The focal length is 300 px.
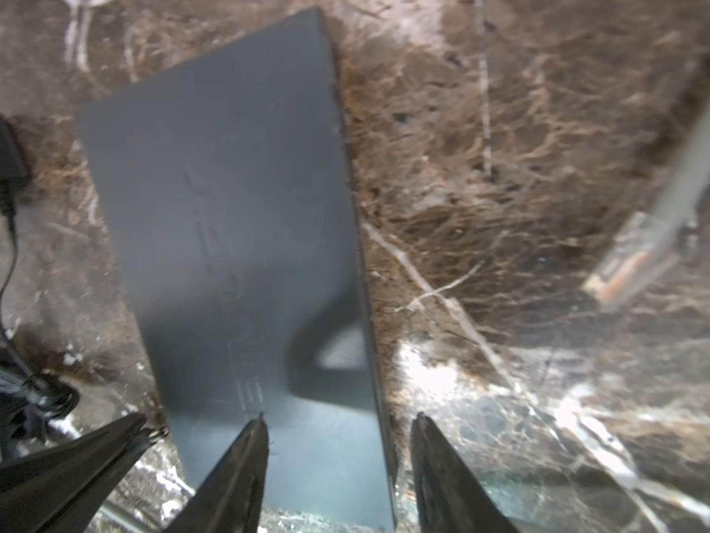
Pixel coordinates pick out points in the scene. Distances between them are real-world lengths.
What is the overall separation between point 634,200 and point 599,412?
65mm

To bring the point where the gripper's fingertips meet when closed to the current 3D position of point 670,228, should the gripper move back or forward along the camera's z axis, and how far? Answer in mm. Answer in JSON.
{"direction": "back", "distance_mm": 19}

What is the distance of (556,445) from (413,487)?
0.061 metres

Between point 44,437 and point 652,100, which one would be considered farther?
point 44,437

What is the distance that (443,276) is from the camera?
10.7 cm

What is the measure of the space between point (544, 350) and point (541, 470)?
0.046 metres

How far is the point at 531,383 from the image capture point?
10.8 centimetres

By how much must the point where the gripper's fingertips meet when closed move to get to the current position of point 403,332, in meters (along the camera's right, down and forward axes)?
(0.024, -0.026, 0.022)

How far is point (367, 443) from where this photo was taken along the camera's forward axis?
0.104m

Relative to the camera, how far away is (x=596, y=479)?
0.110 meters

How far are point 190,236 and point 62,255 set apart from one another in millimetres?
129

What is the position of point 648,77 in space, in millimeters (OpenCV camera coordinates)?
(75, -46, 80)

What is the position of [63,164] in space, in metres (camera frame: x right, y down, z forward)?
(-0.151, -0.050, 0.146)

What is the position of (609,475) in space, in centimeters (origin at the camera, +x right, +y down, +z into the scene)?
(8.8, 6.8, 10.9)

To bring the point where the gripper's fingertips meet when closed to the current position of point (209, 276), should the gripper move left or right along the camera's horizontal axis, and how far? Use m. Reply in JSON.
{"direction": "left", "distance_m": 0.046}

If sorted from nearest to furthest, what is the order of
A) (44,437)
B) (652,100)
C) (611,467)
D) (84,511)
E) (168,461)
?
(652,100) → (611,467) → (84,511) → (168,461) → (44,437)

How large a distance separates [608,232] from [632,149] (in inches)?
0.84

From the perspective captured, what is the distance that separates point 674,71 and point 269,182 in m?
0.109

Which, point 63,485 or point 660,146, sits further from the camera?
point 63,485

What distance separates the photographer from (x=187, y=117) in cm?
9.1

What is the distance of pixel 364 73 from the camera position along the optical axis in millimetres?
98

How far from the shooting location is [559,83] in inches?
3.36

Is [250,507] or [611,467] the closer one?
[250,507]

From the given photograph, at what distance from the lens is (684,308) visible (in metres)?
0.091

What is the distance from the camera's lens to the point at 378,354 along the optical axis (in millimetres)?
122

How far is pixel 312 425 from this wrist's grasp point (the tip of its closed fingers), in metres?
0.017

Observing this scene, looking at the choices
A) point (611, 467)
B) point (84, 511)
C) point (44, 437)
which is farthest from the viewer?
point (44, 437)
